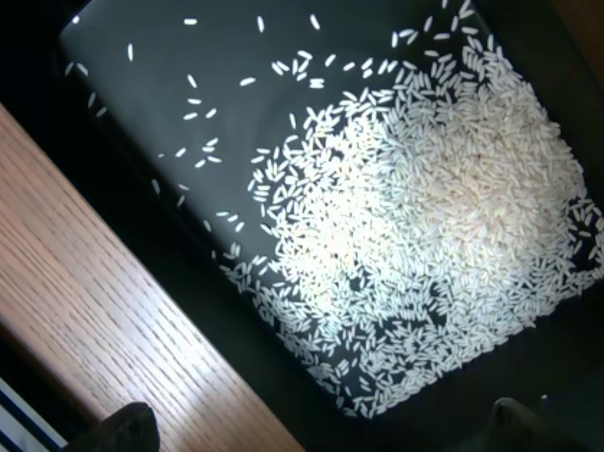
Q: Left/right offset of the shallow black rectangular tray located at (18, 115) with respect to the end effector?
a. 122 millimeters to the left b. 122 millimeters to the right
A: a
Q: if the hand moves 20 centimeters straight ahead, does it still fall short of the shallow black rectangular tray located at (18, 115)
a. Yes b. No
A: b
